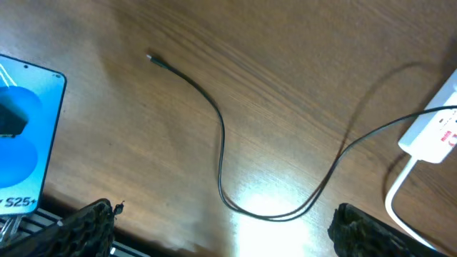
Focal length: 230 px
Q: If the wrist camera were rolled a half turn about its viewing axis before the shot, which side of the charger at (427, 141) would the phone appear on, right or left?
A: right
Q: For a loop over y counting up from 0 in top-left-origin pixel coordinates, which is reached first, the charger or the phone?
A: the phone
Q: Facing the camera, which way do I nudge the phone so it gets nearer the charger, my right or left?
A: left
